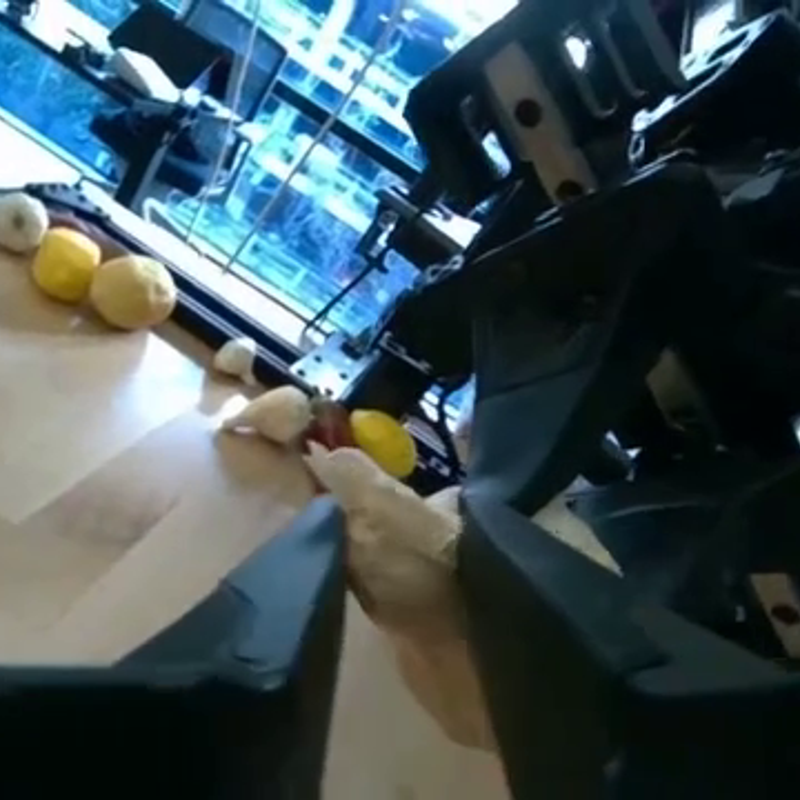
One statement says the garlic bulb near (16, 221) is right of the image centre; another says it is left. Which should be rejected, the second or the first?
the first
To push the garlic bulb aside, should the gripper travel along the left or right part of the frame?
left
